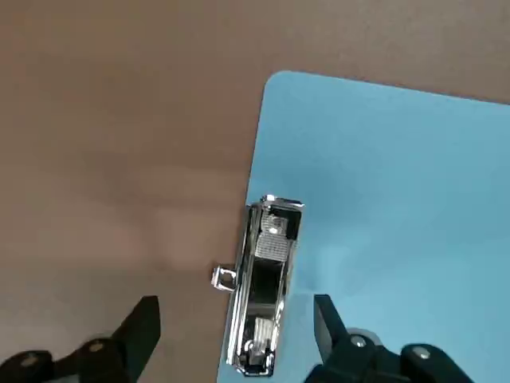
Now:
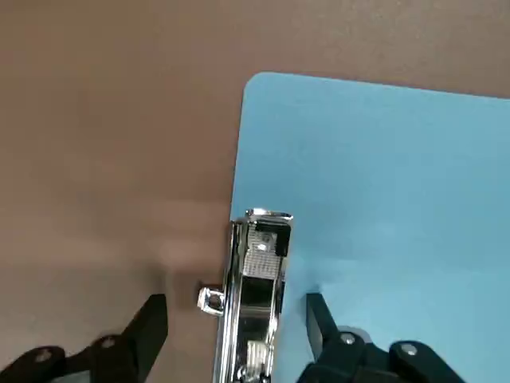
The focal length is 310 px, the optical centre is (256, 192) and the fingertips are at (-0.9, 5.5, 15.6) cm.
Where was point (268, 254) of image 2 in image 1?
[279, 238]
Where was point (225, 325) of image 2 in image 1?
[235, 301]
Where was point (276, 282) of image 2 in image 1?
[285, 263]
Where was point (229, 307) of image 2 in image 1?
[240, 285]
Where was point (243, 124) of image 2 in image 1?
[262, 117]
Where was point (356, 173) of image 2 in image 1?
[364, 166]
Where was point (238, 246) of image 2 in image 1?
[252, 228]
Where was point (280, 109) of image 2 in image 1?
[297, 105]
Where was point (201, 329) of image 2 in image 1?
[213, 304]
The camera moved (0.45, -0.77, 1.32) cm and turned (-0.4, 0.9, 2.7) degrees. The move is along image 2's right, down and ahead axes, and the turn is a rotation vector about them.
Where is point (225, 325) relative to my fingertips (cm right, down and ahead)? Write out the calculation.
Same point in image 1: (235, 301)
Lens distortion: small
With the camera's turn undone = (235, 301) rotated by (0.4, -0.9, -2.7) degrees = (235, 300)
Parallax in y = 300 - 325 = -25 px
Pixels from centre = 300 - 192 = 108 px
Depth = (focal length * move down - pixels from centre * move ahead) / parallax = (310 * (-0.77) - 108 * 1.32) / (-25) = (-238.7 - 142.56) / (-25) = -381.26 / (-25) = 15.3 cm
Right of the camera = (x - centre x) * depth / focal length = (225 - 256) * 15.3 / 310 = -1.5 cm
Down from the camera = (y - centre y) * depth / focal length = (325 - 192) * 15.3 / 310 = 6.6 cm
Offset = (right, down, depth) - fingertips = (-1.5, 6.6, 15.3) - (-0.9, 5.5, 15.6) = (-0.6, 1.1, -0.3) cm
If I closed now, would that point be between the fingertips? maybe
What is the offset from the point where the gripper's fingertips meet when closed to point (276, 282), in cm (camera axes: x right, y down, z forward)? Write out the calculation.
Same point in image 1: (285, 263)
Lens distortion: small
With the camera's turn undone = (285, 263) rotated by (0.4, -0.9, -2.7) degrees = (283, 259)
Parallax in y = 259 - 282 = -23 px
Pixels from centre = 259 - 192 = 67 px
Depth = (focal length * move down - pixels from centre * move ahead) / parallax = (310 * (-0.77) - 67 * 1.32) / (-23) = (-238.7 - 88.44) / (-23) = -327.14 / (-23) = 14.2 cm
Right of the camera = (x - centre x) * depth / focal length = (276 - 256) * 14.2 / 310 = 0.9 cm
Down from the camera = (y - centre y) * depth / focal length = (282 - 192) * 14.2 / 310 = 4.1 cm
Offset = (right, down, depth) - fingertips = (0.9, 4.1, 14.2) - (-0.9, 5.5, 15.6) = (1.8, -1.4, -1.4) cm
If I closed now, would that point be between the fingertips? maybe
